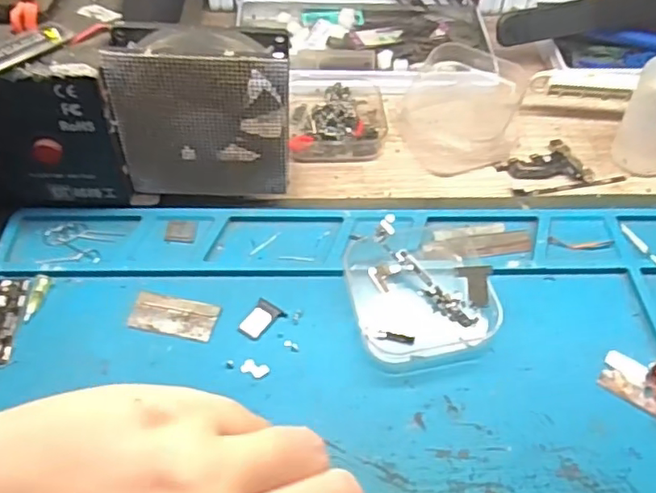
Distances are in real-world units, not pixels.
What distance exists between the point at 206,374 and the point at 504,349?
0.131 metres

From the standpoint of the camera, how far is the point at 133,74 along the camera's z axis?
261 mm

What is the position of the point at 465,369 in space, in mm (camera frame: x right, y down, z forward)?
(60, 53, 260)

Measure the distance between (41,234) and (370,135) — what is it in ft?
0.618

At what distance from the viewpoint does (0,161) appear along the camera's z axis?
0.914ft

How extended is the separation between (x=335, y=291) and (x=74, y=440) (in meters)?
0.157

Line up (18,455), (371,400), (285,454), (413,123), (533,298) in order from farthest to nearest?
(413,123) → (533,298) → (371,400) → (285,454) → (18,455)

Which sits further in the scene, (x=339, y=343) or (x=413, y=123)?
(x=413, y=123)

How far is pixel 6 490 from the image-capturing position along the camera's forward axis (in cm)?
13.2

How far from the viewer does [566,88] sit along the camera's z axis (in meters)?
0.366

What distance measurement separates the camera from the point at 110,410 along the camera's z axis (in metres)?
0.149

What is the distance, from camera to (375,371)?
0.257 m

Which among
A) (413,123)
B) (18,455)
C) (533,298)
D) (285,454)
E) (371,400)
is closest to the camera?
(18,455)

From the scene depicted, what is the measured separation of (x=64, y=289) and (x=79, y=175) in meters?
0.055

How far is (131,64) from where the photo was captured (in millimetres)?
257

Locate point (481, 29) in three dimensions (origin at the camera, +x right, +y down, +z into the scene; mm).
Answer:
(109, -155, 427)

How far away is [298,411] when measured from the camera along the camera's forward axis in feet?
0.804

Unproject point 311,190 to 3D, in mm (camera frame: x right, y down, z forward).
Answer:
(-9, -31, 334)

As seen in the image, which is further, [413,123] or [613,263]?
[413,123]

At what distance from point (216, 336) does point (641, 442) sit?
0.182 meters

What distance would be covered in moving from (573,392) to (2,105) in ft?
0.893

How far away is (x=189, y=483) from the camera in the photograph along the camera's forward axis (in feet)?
0.447

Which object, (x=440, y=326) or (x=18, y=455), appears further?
(x=440, y=326)
